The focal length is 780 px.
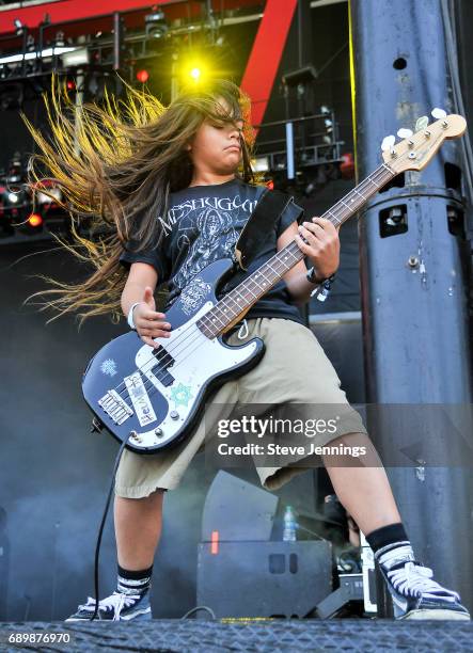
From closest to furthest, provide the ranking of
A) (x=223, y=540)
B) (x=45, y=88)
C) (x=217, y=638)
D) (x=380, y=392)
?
(x=217, y=638)
(x=380, y=392)
(x=223, y=540)
(x=45, y=88)

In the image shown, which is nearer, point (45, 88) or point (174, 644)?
point (174, 644)

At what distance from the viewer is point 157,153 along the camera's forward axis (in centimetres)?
257

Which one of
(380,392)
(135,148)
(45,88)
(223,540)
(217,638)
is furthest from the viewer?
(45,88)

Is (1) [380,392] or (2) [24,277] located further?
(2) [24,277]

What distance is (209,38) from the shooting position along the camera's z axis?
261 inches

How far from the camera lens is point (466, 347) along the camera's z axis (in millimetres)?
2211

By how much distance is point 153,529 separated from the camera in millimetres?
2086

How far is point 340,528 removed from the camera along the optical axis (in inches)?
203

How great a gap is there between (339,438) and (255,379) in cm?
28

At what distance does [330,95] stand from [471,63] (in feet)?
7.23

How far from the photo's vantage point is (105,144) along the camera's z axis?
2.92 meters

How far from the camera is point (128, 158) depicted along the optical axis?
2590mm

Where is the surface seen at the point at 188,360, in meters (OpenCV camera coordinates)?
(-0.13, 0.09, 2.08)

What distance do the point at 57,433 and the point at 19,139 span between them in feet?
10.0

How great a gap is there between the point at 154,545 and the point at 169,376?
1.51 feet

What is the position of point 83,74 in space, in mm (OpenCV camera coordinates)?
(-1370, -2266, 6965)

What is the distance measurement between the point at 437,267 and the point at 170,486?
98 centimetres

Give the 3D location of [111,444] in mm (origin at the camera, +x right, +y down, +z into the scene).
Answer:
(-1187, 1121, 7375)

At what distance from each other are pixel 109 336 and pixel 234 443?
5522 millimetres

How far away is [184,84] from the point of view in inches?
256

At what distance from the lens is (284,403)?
2064 mm
